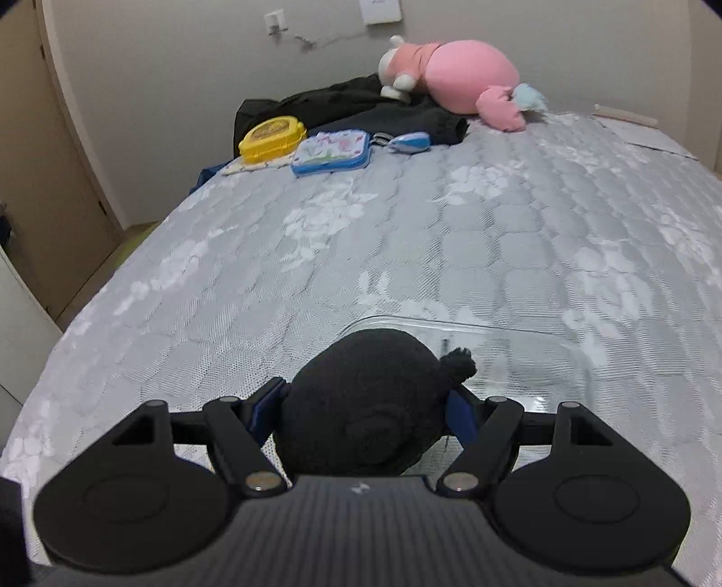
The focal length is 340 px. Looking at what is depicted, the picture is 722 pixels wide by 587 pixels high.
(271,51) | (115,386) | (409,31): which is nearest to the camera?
(115,386)

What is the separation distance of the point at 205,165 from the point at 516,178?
144.8cm

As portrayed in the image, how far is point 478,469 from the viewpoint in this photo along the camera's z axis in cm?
6.0

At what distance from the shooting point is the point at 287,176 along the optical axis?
637 mm

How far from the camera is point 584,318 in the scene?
289 mm

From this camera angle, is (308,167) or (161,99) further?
(161,99)

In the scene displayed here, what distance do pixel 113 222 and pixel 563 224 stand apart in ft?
7.95

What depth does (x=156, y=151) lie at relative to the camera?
4.599ft

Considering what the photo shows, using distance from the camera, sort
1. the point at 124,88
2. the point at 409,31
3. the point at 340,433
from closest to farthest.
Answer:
the point at 340,433 < the point at 409,31 < the point at 124,88

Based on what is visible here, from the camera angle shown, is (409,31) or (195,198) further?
(409,31)

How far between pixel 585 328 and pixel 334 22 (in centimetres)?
121.7

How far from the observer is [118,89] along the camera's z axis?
1141 millimetres

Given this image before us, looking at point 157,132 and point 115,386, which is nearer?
point 115,386

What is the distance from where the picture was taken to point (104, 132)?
135.0 cm

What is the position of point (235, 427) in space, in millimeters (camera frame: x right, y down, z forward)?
(-32, 31, 77)

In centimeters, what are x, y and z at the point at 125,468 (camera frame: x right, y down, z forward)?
(-4.9, 3.4, 5.1)

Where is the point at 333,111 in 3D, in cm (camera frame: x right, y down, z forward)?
(-7.3, -49.8, 75.4)

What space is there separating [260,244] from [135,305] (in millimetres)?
217

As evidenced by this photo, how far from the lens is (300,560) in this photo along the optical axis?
0.04 m

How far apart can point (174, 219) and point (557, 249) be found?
68.7cm

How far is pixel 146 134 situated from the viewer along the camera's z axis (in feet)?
4.37

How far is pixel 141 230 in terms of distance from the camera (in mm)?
1825

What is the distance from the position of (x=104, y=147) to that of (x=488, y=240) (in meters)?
2.19
